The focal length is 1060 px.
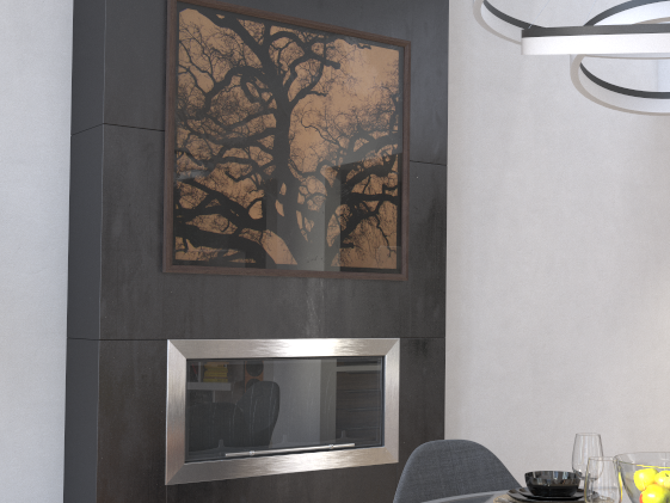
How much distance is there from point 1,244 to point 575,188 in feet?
9.39

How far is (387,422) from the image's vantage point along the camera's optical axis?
428 cm

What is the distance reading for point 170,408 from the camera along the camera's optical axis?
12.4 ft

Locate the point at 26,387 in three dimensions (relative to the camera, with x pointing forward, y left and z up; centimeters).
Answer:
(385, 108, -48)

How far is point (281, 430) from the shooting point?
404 centimetres

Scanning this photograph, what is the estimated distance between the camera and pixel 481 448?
3.44 metres

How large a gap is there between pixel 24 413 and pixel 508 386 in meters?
2.29

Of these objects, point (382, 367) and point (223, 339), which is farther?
point (382, 367)

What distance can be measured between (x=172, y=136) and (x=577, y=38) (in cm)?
187

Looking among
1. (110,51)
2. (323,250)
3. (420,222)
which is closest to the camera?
(110,51)

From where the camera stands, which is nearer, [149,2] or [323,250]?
[149,2]

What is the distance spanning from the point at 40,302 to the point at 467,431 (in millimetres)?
2072

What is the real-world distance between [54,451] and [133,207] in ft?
3.05

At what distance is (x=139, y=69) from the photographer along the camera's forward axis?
3784 mm

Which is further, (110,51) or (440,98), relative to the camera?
(440,98)

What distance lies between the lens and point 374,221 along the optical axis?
14.0ft

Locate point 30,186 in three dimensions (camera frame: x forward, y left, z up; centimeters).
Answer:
(389, 107, 23)

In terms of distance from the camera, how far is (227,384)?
3.92 metres

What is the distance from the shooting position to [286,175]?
4.06 m

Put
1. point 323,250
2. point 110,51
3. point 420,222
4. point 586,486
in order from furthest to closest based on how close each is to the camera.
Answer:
1. point 420,222
2. point 323,250
3. point 110,51
4. point 586,486

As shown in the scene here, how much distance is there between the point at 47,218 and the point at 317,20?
1.26 m

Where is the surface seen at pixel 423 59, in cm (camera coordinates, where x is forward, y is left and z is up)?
(447, -37, 81)

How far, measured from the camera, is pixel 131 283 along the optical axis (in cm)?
373
